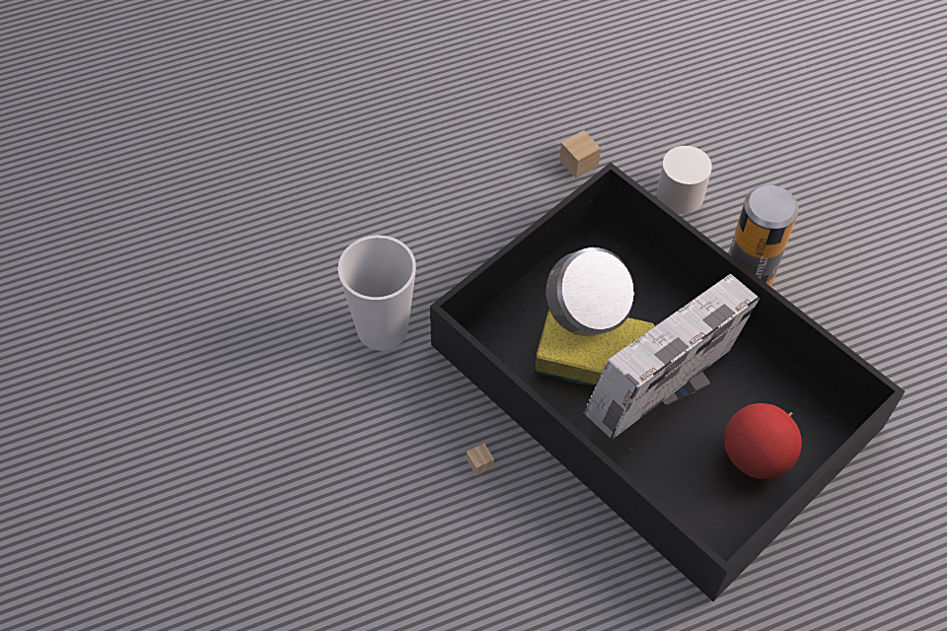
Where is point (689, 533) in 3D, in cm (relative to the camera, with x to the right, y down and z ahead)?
(19.1, 19.4, 118.1)

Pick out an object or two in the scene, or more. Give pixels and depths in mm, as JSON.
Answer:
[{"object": "cup", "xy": [379, 277], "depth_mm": 1348}, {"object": "cylinder", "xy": [684, 178], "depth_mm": 1418}]

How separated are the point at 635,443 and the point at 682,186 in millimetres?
292

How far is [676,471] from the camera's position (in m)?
1.29

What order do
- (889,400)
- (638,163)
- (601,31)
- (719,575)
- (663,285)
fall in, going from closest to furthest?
(719,575), (889,400), (663,285), (638,163), (601,31)

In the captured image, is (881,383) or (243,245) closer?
(881,383)

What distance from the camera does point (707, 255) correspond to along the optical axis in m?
1.36

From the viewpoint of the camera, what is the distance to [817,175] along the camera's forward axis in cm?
149.1

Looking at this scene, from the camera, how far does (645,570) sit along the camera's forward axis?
4.075 ft

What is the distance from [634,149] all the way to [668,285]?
0.19 m

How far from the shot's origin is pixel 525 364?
135.4 centimetres

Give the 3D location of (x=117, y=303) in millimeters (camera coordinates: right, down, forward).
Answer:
(-371, -13, 1391)

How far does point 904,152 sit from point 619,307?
43.7 centimetres

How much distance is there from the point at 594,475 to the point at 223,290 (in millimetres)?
441

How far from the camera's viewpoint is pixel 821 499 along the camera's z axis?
4.206 feet

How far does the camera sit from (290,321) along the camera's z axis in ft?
4.53

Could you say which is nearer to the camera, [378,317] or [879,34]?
[378,317]

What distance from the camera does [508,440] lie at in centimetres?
131.2
